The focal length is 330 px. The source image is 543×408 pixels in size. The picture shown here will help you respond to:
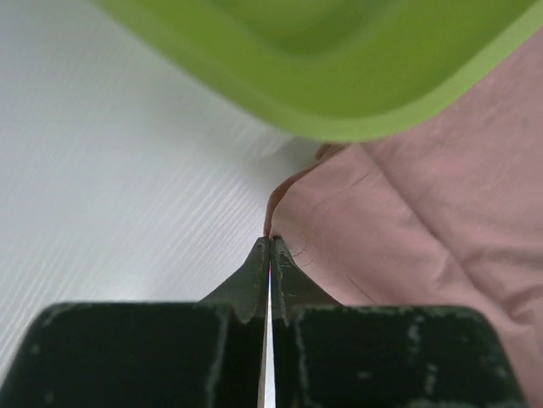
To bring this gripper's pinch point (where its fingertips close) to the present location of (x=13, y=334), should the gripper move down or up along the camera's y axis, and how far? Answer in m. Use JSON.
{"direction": "down", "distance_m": 0.067}

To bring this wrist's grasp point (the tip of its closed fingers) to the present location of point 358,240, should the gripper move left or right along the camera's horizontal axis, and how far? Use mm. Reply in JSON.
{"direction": "right", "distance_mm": 55}

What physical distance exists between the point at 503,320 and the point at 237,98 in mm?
257

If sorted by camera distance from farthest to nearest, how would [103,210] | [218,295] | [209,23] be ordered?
[103,210] > [209,23] > [218,295]

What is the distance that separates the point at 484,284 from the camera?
0.771ft

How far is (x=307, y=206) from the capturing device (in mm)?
198

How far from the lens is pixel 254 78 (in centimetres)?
10.9

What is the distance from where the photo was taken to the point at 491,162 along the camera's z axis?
208 mm

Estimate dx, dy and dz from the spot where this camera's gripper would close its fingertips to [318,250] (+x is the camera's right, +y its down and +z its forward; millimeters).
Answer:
(29, 9, 57)

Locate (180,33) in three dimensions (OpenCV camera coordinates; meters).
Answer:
(-0.027, -0.049, 0.094)

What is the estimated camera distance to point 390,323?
3.3cm

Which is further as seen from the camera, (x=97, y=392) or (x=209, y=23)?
(x=209, y=23)

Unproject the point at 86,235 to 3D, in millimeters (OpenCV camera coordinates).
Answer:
(-114, 18, 200)

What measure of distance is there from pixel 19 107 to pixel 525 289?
0.343 metres

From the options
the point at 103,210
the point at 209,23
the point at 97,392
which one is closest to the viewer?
the point at 97,392

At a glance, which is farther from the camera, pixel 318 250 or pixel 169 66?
pixel 318 250

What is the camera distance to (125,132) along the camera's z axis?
18.3 cm

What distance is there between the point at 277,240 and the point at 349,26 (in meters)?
0.121

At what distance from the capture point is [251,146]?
192 mm

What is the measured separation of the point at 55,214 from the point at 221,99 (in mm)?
119

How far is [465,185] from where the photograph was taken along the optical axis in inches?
8.32

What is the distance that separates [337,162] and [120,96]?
4.90 inches

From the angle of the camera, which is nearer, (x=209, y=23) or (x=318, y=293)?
(x=318, y=293)

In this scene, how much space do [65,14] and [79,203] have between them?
99mm

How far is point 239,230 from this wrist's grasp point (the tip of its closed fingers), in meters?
0.063

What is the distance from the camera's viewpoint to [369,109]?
12.0 cm

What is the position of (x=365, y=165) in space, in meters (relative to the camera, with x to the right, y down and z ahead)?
(0.054, -0.025, 0.196)
